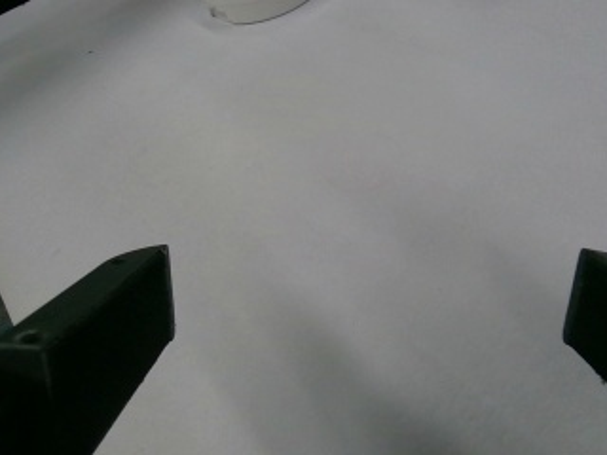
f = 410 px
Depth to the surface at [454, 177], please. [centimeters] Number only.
17.8
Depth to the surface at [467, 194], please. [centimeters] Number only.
17.1
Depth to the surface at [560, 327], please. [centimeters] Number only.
13.1
